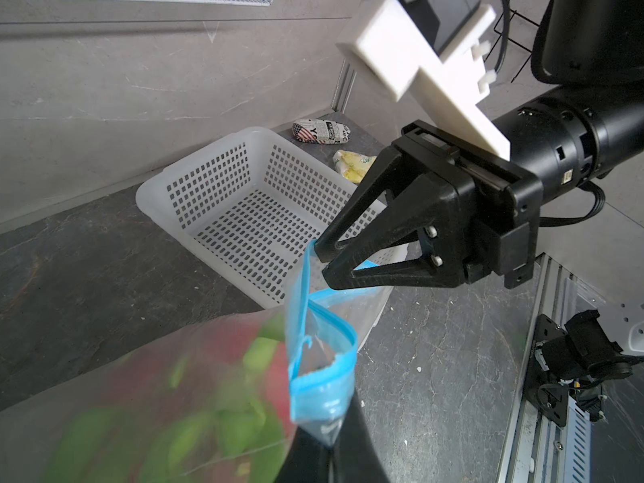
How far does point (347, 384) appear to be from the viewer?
0.076m

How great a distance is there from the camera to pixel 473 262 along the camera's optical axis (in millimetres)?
145

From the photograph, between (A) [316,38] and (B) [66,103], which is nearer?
(B) [66,103]

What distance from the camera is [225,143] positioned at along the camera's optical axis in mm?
453

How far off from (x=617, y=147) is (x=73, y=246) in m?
0.586

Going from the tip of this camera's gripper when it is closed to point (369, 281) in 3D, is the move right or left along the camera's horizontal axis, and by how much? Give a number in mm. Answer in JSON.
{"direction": "right", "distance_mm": 25}

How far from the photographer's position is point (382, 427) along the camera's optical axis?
0.378 metres

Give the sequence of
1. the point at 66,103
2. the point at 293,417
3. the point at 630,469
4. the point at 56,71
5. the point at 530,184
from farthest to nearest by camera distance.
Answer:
the point at 630,469, the point at 66,103, the point at 56,71, the point at 530,184, the point at 293,417

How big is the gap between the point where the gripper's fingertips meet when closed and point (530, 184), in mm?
106

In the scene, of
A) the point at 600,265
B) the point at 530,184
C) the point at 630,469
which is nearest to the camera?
the point at 530,184

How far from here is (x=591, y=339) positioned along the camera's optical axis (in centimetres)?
42.5

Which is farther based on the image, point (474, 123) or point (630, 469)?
point (630, 469)

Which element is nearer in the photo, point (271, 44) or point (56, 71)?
point (56, 71)

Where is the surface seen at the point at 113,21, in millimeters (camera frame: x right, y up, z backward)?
(-280, 278, -362)

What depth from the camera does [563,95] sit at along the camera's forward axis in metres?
0.140

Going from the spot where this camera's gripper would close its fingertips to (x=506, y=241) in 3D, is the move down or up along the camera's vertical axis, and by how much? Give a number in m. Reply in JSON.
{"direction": "up", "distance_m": 0.047}

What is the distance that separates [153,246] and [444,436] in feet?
1.682

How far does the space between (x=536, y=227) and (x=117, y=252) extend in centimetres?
50.4

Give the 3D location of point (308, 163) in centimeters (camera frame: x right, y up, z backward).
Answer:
(-2.5, 13.7, -49.9)

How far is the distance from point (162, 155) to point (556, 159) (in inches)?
23.90

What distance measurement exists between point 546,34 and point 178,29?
497mm

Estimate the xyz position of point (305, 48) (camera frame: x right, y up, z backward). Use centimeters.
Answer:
(-4.0, 44.5, -64.8)

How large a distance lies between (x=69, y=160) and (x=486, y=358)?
75.6 centimetres

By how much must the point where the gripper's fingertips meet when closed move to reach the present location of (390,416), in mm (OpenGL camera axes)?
(94, -184, -291)

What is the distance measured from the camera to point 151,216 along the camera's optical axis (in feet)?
1.135

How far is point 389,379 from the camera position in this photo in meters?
0.417

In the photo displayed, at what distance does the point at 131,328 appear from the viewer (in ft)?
1.208
